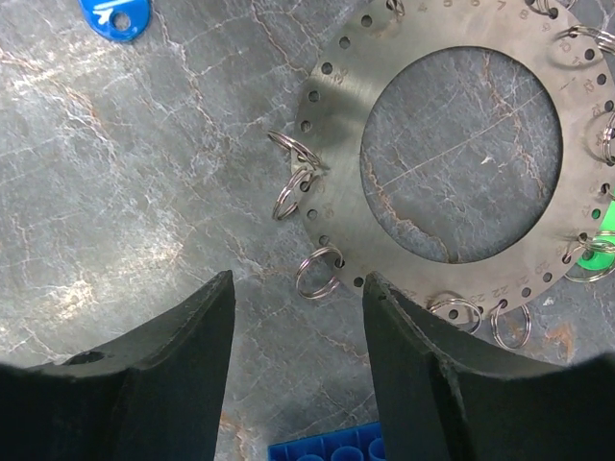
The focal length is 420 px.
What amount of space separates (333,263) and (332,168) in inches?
1.52

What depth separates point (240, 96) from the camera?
0.506ft

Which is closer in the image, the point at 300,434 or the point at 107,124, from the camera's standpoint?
the point at 107,124

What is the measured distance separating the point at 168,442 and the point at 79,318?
0.108 metres

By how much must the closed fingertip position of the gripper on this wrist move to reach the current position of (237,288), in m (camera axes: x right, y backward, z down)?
(-0.025, -0.017, 0.006)

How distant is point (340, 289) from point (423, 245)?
0.039 metres

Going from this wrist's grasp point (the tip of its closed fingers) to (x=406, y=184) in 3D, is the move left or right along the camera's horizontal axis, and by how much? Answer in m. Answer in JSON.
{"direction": "right", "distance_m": 0.044}

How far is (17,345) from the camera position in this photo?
0.517 feet

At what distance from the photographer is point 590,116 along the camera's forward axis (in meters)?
0.176

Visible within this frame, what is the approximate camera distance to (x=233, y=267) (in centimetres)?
16.5

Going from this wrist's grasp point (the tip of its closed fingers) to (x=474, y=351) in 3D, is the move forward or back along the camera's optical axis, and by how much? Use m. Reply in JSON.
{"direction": "back", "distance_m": 0.071}

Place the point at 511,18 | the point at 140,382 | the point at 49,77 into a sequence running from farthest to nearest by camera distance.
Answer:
1. the point at 511,18
2. the point at 49,77
3. the point at 140,382

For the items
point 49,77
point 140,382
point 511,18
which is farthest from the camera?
point 511,18

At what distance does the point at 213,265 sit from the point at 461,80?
0.403 ft

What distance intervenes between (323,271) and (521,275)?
0.089 metres

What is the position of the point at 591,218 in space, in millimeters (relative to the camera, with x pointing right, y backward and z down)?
(126, -184, -5)

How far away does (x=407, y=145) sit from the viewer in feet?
0.547

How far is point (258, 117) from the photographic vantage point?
0.513ft

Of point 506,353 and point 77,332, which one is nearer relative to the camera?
point 506,353

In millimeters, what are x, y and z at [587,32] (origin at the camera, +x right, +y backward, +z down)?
(114, -169, -81)

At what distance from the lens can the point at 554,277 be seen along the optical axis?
0.187 m

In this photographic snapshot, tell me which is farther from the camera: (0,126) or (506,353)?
(0,126)

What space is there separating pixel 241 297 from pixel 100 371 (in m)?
0.107

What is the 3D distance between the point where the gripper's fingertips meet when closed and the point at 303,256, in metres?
0.020

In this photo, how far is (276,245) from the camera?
0.166 metres

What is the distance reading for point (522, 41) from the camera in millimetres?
166

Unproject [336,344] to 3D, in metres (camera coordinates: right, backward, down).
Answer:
(0.012, -0.177, 0.049)
